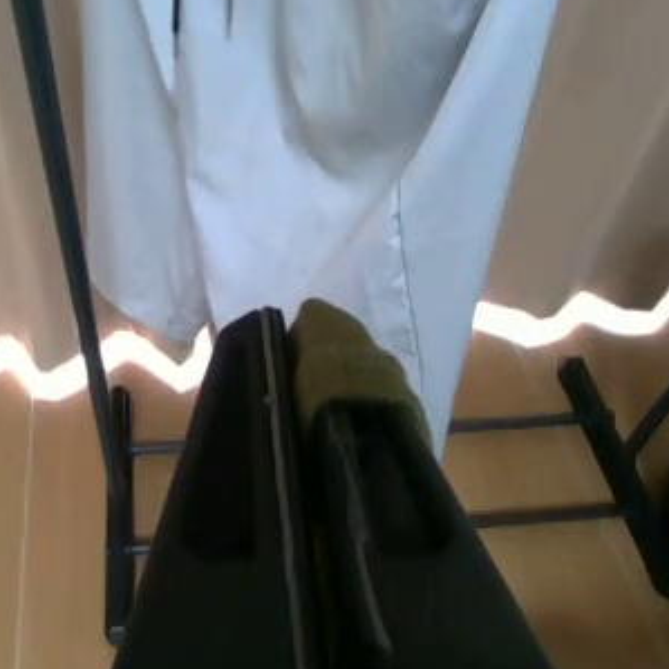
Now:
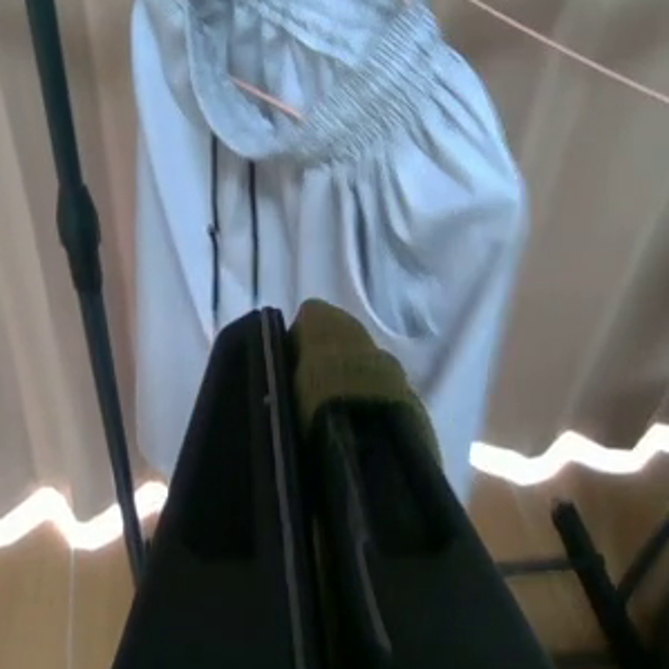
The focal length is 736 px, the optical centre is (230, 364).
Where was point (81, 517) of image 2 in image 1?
[43, 367]
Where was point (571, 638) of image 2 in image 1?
[572, 491]
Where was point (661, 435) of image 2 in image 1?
out of view
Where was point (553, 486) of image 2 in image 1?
[562, 347]
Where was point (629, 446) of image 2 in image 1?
[648, 307]
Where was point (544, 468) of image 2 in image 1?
[554, 330]
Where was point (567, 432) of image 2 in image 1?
[581, 293]
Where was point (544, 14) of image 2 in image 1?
out of view
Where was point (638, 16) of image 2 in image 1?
out of view
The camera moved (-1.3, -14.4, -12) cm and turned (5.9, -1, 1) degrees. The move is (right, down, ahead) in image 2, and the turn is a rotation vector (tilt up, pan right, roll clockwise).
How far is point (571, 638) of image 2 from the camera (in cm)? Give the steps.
In image 1: (572, 491)
Lens distortion: small
Corrected for the turn = (572, 491) rotated by (-5.9, 1, -1) degrees = (599, 566)
Disparity in y = 566 − 638 = -72 px
Pixels from centre = 566 − 364 = 202 px
Depth = (focal length × move down − pixels from centre × move ahead) / disparity = (736 × (-14.4) − 202 × (-12)) / (-72) = (-10598.4 − (-2424)) / (-72) = -8174.4 / (-72) = 113.5 cm
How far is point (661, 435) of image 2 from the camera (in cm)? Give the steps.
In image 1: out of view, so can't triangulate
Estimated depth ≈ 134.6 cm
